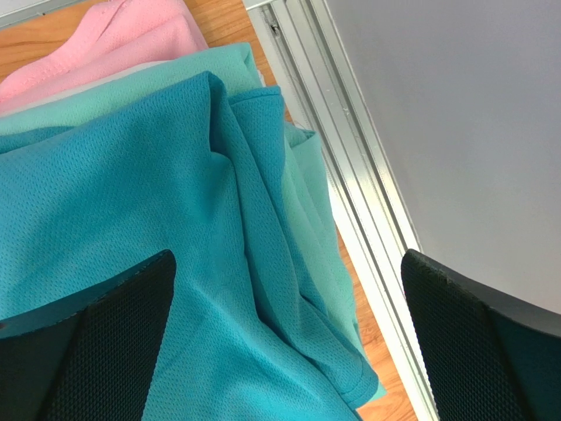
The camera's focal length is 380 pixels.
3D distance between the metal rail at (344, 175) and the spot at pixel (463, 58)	133 millimeters.
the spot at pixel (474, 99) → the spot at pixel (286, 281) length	130 millimeters.
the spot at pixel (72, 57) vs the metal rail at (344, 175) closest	The spot at pixel (72, 57).
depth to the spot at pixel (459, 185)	221 millimeters.
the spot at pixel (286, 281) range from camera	190 millimeters.
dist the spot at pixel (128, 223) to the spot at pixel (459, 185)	183 millimeters.
